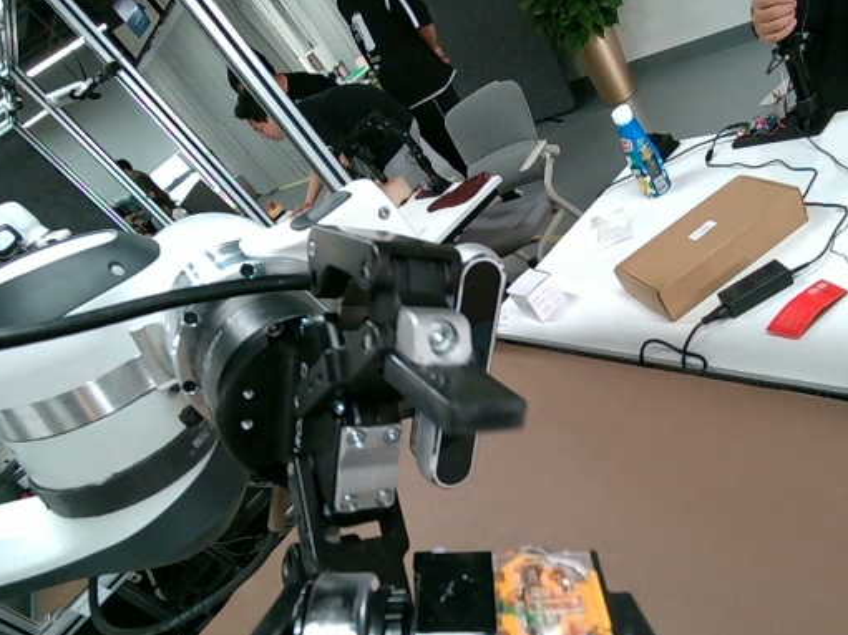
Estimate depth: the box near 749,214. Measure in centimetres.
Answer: 107.0 cm
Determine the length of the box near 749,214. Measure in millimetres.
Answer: 309 mm
